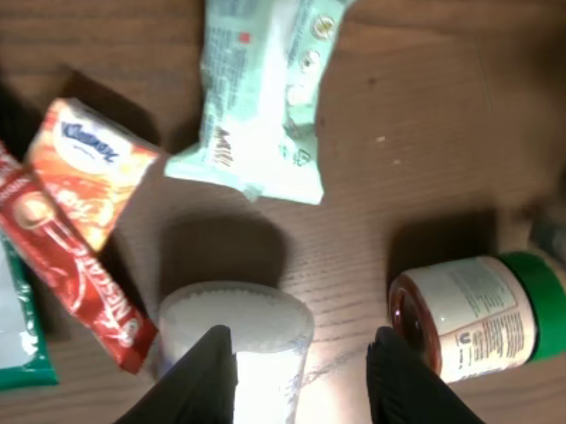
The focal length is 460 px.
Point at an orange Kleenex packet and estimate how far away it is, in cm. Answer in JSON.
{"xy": [91, 160], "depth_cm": 22.2}
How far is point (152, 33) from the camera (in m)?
0.247
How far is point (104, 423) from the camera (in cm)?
28.1
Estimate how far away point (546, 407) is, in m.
0.349
